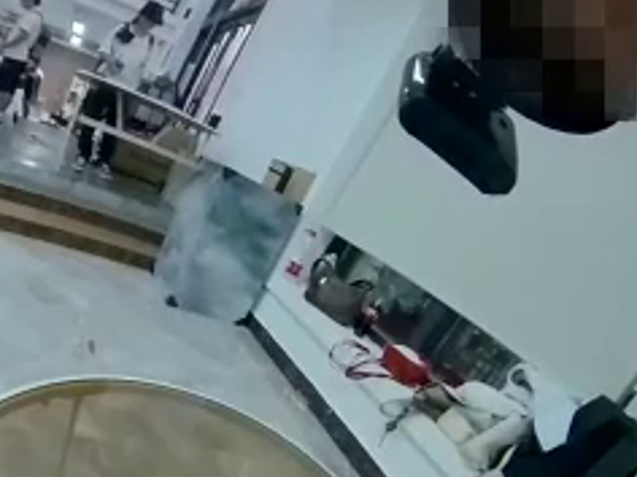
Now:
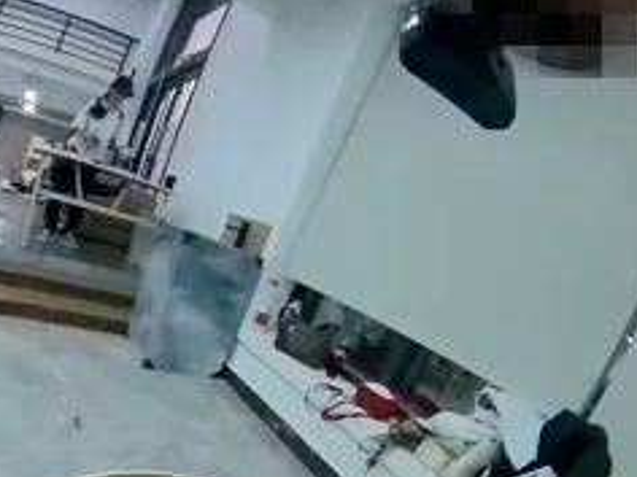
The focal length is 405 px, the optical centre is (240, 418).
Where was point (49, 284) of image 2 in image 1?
[79, 211]
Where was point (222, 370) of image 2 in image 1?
[247, 317]
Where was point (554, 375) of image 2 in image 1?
[590, 363]
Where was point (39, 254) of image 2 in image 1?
[71, 181]
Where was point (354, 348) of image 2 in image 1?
[386, 311]
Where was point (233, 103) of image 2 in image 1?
[289, 50]
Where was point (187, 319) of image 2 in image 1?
[217, 259]
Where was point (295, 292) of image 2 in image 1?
[332, 245]
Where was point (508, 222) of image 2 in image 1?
[565, 198]
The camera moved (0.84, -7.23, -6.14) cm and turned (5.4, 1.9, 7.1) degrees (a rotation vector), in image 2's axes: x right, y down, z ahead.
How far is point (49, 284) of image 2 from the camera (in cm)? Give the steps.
Same point in image 1: (79, 211)
Lens distortion: too large to triangulate
Estimated depth ~ 248.0 cm
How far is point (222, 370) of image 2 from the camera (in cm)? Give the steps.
Same point in image 1: (247, 317)
Lens distortion: small
Without the rotation = (247, 317) rotated by (-5.4, -1.9, -7.1) degrees = (224, 357)
Parallax in y = 357 - 370 = -13 px
Pixels from centre = 357 - 418 = -61 px
Depth = (focal length * move down - pixels from centre * move ahead) / parallax = (405 * (-7.23) - (-61) * (-6.14)) / (-13) = (-2928.15 - 374.54) / (-13) = -3302.69 / (-13) = 254.1 cm
